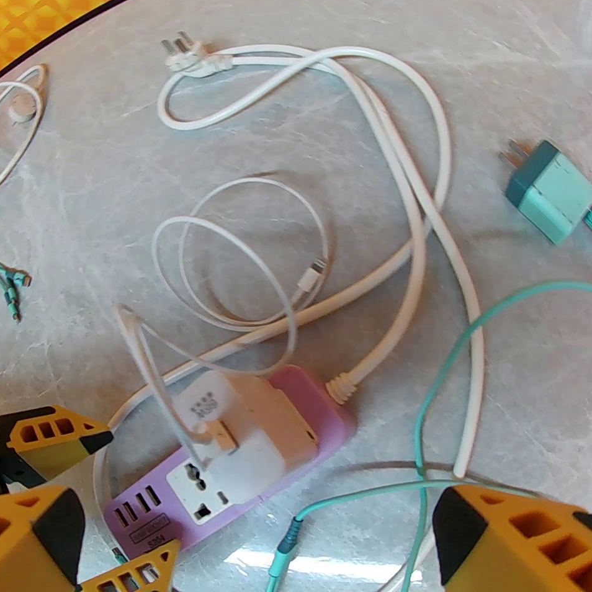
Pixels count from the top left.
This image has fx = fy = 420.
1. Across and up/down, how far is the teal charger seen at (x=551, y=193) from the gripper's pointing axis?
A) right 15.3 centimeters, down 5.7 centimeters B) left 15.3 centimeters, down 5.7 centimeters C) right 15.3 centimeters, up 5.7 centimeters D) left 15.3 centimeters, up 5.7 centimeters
C
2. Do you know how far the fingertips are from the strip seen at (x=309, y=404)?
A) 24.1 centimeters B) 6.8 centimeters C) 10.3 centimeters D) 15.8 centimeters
C
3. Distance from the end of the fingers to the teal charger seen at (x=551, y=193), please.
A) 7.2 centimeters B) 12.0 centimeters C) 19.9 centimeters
C
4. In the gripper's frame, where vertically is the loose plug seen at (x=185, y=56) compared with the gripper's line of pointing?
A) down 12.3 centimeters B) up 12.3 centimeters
B
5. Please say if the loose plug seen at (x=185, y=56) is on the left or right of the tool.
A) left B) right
A
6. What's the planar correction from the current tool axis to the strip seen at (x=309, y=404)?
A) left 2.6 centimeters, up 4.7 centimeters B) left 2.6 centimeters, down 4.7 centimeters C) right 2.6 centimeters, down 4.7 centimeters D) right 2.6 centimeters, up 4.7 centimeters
C
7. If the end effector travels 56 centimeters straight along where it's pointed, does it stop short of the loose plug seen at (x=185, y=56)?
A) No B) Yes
A
